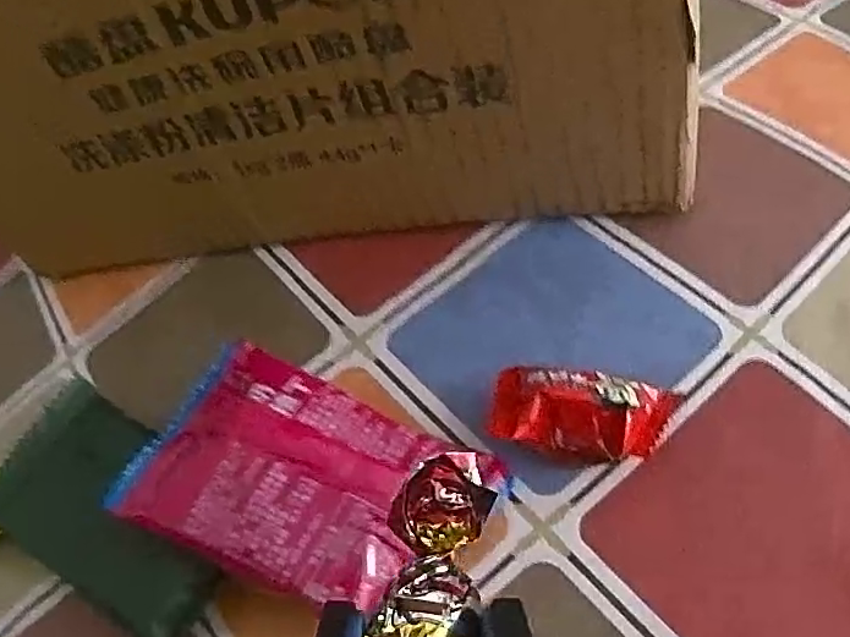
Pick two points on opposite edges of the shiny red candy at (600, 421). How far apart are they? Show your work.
Actual span ≈ 4.0 cm
Edges: (490, 397), (665, 436)
Span in the image = sqrt((665 - 490)^2 + (436 - 397)^2) = 179 px
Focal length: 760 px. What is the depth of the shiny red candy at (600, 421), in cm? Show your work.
Depth = focal length * actual span / span in the image = 760 * 4.0 / 179 = 17.0 cm
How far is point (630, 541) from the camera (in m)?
0.159
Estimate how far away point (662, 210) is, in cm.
20.5
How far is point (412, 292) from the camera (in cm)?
21.2
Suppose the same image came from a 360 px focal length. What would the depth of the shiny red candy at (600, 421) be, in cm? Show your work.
Depth = focal length * actual span / span in the image = 360 * 4.0 / 179 = 8.0 cm
